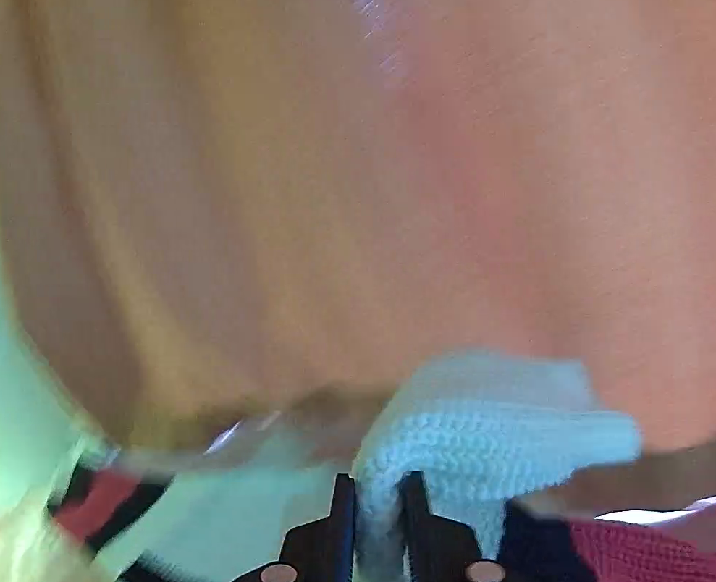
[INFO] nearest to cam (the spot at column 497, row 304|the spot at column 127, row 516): The spot at column 497, row 304.
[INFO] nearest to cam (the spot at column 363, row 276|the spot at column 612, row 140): The spot at column 612, row 140.
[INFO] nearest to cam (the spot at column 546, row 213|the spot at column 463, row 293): The spot at column 546, row 213.
